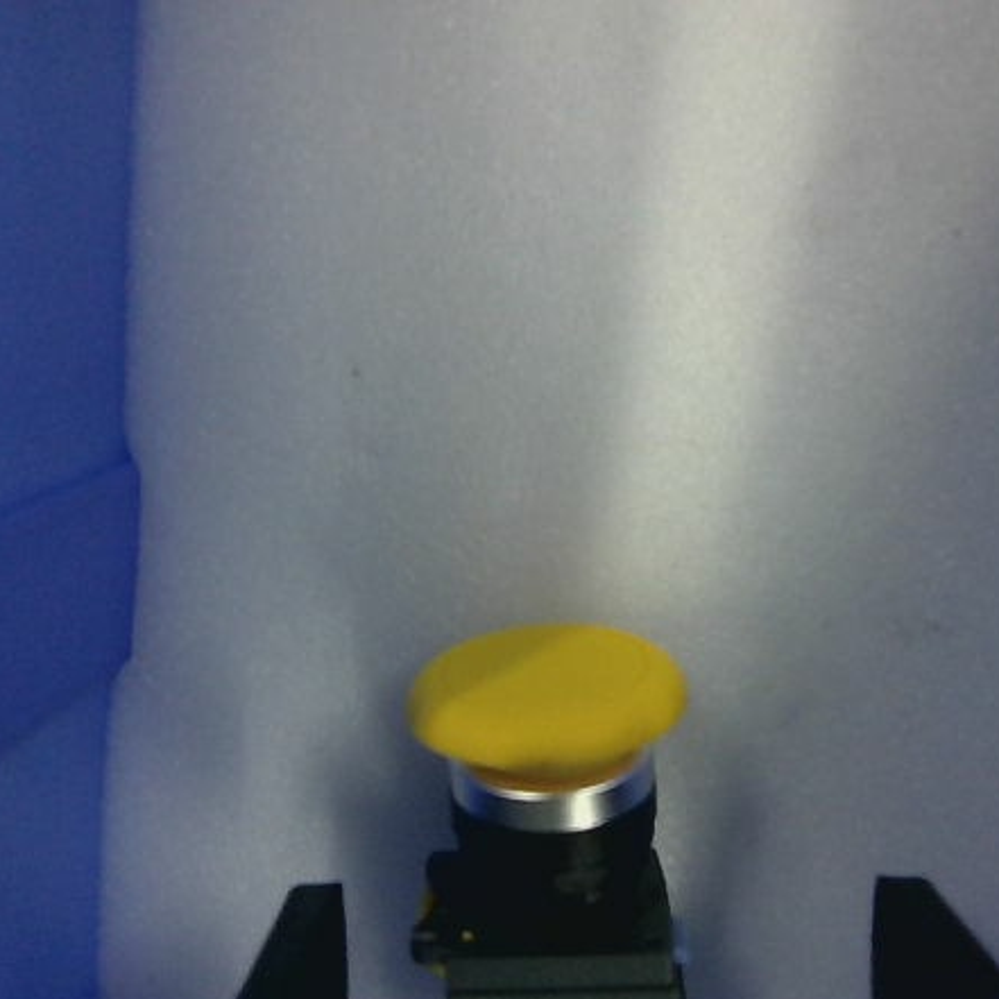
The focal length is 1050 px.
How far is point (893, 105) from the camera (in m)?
0.144
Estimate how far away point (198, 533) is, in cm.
16.3
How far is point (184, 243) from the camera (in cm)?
15.3
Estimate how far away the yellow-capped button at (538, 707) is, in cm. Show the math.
True span ~ 3.9 cm
Edges: (411, 707), (682, 707)
Span in the image = 682 - 411 = 271 px
Distance from the camera = focal length * true span / span in the image = 1050 * 3.9 / 271 = 15.1 cm
